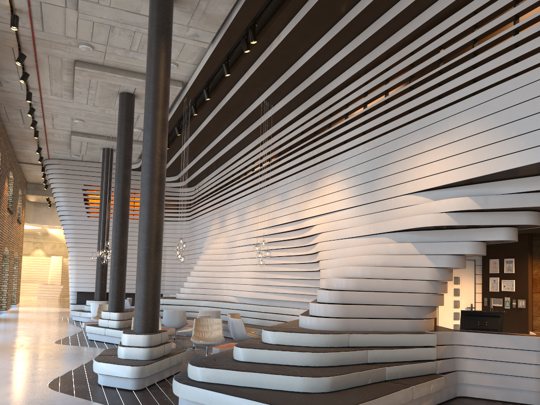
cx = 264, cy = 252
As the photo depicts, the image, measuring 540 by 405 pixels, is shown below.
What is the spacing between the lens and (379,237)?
7317 mm

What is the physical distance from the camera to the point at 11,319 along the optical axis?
15.7 meters

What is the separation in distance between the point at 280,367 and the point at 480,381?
3.04m

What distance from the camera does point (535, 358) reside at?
614 cm

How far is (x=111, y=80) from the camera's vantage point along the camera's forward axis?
10.6 metres

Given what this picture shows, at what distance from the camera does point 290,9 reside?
7534 millimetres

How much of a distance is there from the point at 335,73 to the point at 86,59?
17.5 ft

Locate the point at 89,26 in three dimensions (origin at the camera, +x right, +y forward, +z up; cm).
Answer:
(-323, 860, 419)

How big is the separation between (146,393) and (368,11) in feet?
20.8

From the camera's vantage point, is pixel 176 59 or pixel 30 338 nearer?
pixel 176 59

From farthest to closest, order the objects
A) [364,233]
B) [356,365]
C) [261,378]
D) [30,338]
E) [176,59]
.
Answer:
1. [30,338]
2. [176,59]
3. [364,233]
4. [356,365]
5. [261,378]

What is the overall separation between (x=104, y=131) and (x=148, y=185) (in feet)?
29.3

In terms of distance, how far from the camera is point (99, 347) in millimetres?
10133

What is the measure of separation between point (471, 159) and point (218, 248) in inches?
390

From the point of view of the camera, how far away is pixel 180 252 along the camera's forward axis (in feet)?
36.5

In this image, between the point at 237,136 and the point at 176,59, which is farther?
the point at 237,136

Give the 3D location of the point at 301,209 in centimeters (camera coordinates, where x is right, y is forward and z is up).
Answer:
(78, 991, 92)

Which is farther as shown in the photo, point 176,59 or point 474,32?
point 176,59

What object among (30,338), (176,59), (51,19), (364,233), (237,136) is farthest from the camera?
(237,136)

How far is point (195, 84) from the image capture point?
34.6 feet

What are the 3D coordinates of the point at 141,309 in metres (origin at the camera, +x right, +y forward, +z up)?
(-1.84, 6.91, -0.84)

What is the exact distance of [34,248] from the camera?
36.7 m

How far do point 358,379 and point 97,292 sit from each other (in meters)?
12.6
